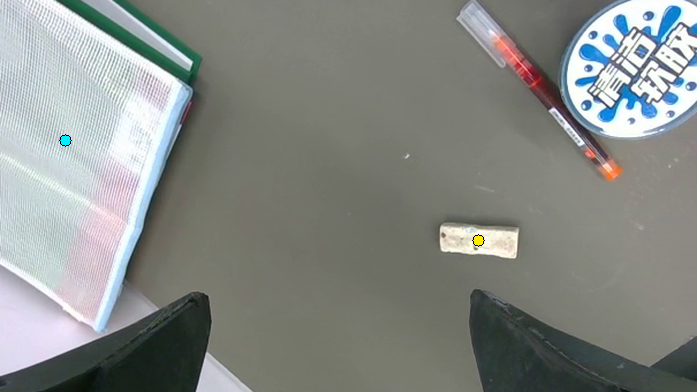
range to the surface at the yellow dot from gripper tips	202 mm
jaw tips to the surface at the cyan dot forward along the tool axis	255 mm
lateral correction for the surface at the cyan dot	left
